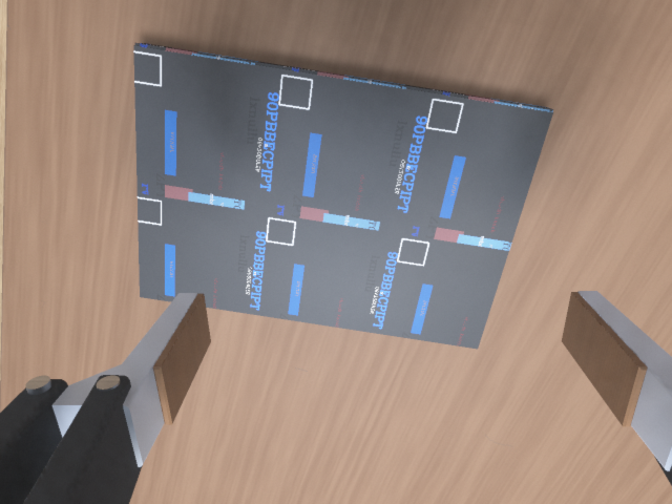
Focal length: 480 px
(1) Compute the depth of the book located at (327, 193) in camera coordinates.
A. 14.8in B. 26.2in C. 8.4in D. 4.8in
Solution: C
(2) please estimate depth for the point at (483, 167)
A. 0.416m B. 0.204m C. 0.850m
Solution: B
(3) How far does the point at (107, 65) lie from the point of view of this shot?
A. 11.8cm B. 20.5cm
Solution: B
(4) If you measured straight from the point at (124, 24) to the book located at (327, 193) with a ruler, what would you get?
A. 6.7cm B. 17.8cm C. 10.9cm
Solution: C
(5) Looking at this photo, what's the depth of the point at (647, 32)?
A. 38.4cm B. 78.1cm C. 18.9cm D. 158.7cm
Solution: C
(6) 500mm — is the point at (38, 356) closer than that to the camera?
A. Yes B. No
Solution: A
